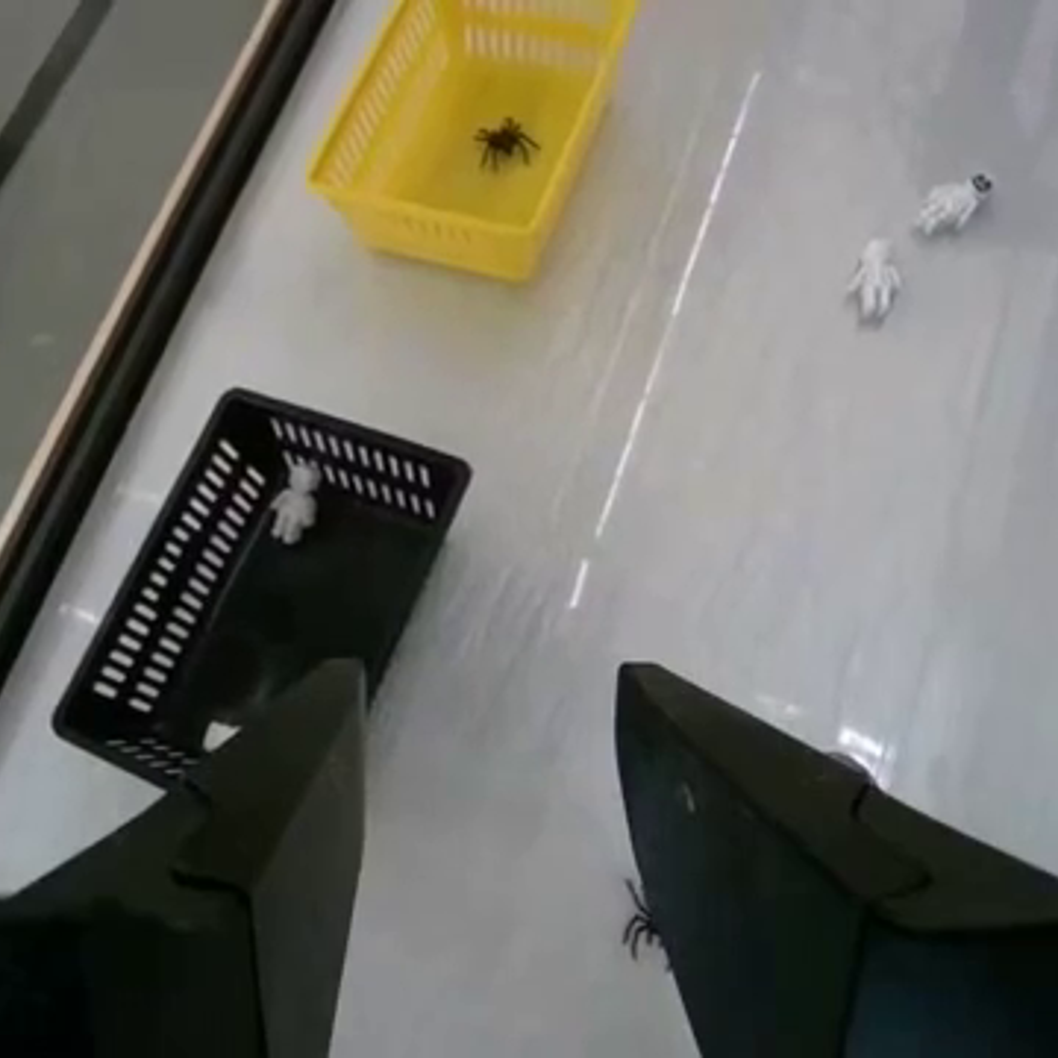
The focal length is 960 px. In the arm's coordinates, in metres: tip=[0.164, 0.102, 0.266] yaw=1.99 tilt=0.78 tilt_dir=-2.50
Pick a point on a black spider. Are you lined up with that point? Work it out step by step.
Black spider: pixel (630, 938)
Where the gripper would land, going straight down: (592, 872)
Gap right in the picture ~ 0.011 m
Gap up in the picture ~ -0.024 m
Picture right, in the arm's axes = (cos(yaw), sin(yaw)) = (cos(1.99), sin(1.99)) = (-0.407, 0.913)
Picture up, in the arm's axes = (-sin(yaw), cos(yaw)) = (-0.913, -0.407)
Move = gap right * picture right + gap up * picture up = 0.011 * (-0.407, 0.913) + (-0.024) * (-0.913, -0.407) = (0.017, 0.020) m
Target = tip + move = (0.164, 0.102) + (0.017, 0.020) = (0.181, 0.122) m
Length of the move = sqrt(0.017**2 + 0.020**2) = 0.026 m
Lined up (within 0.02 m)? 0.026 >= 0.02, so no
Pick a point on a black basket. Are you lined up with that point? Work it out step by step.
Black basket: pixel (239, 603)
Where the gripper would land, going straight down: (592, 872)
Gap right in the picture ~ -0.144 m
Gap up in the picture ~ 0.112 m
Picture right, in the arm's axes = (cos(yaw), sin(yaw)) = (cos(1.99), sin(1.99)) = (-0.407, 0.913)
Picture up, in the arm's axes = (-sin(yaw), cos(yaw)) = (-0.913, -0.407)
Move = gap right * picture right + gap up * picture up = -0.144 * (-0.407, 0.913) + 0.112 * (-0.913, -0.407) = (-0.044, -0.177) m
Target = tip + move = (0.164, 0.102) + (-0.044, -0.177) = (0.120, -0.075) m
Length of the move = sqrt((-0.044)**2 + (-0.177)**2) = 0.182 m
Lined up (within 0.02 m)? 0.182 >= 0.02, so no
